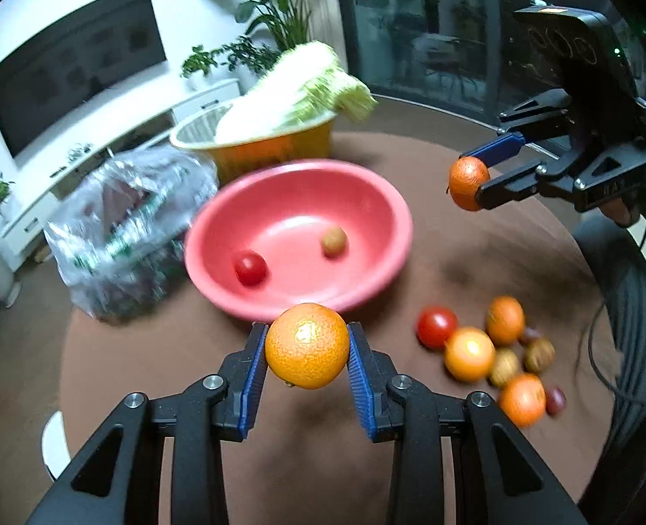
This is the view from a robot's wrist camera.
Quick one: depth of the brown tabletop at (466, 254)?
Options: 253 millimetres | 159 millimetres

253 millimetres

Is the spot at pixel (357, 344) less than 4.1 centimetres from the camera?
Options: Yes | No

No

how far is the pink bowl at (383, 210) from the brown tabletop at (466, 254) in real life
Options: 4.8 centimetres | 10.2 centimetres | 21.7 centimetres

10.2 centimetres

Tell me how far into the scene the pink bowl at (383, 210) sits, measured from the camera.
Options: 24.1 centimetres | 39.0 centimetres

24.1 centimetres

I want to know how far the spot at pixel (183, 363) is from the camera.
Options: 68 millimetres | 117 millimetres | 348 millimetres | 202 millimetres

202 millimetres

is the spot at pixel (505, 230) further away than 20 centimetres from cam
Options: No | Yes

Yes

